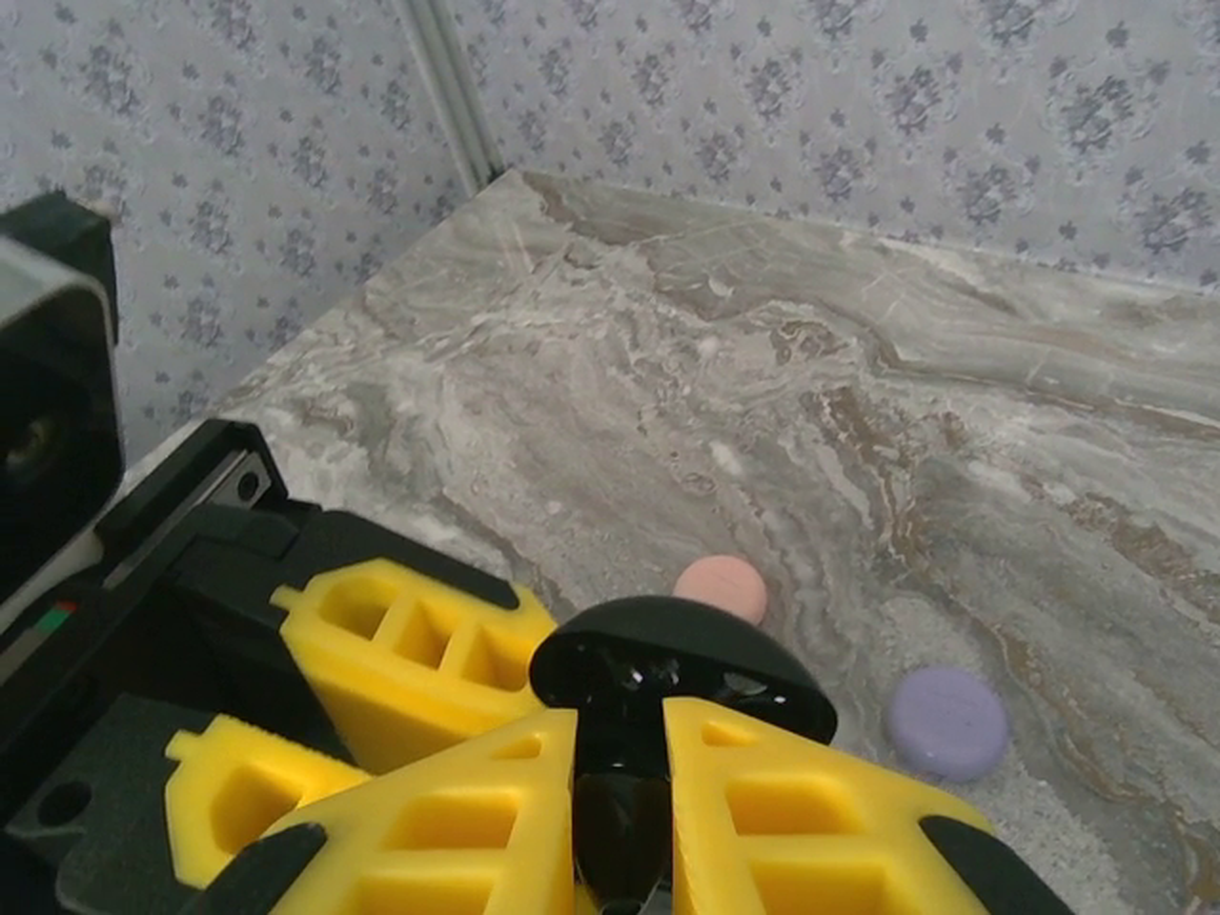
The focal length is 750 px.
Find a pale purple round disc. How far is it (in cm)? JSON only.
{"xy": [946, 719], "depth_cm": 32.4}
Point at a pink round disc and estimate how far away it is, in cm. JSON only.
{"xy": [721, 582], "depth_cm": 39.4}
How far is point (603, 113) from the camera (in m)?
0.714
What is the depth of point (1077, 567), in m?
0.376
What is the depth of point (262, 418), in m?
0.617
